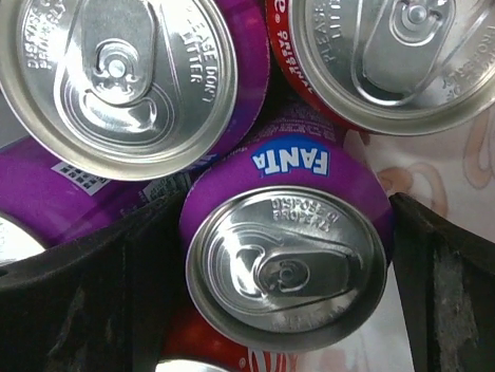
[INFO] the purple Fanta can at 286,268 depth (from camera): 109 millimeters.
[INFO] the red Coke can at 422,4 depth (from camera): 85 millimeters.
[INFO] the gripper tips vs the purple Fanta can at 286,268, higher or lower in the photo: Higher.
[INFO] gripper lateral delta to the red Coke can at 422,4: Right by 28 millimeters.
